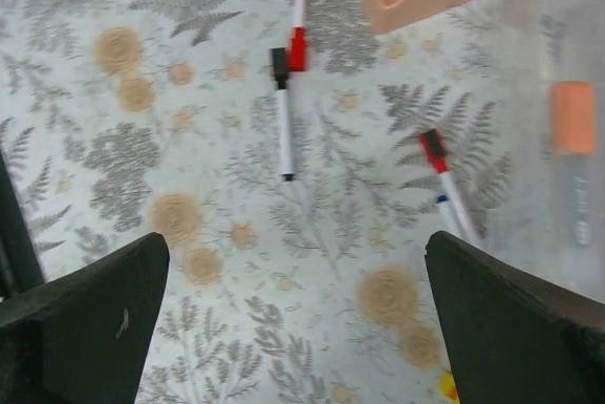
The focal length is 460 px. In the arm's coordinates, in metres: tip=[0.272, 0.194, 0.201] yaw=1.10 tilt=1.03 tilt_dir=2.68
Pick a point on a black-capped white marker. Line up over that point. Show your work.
Black-capped white marker: at (277, 52)
Going straight down, the gripper lands at: (305, 252)
Offset right in the image ~ -0.021 m
Offset up in the image ~ 0.153 m
Image right, in the arm's axes = (cos(yaw), sin(yaw)) = (cos(1.10), sin(1.10)) = (0.454, 0.891)
Image up, in the arm's axes = (-sin(yaw), cos(yaw)) = (-0.891, 0.454)
Move = offset right * image right + offset up * image up = -0.021 * (0.454, 0.891) + 0.153 * (-0.891, 0.454) = (-0.146, 0.051) m
Goal = tip + move = (0.272, 0.194) + (-0.146, 0.051) = (0.126, 0.245) m
Distance to move = sqrt((-0.146)**2 + 0.051**2) = 0.155 m
Lined up already (within 0.02 m)? 0.155 >= 0.02, so no
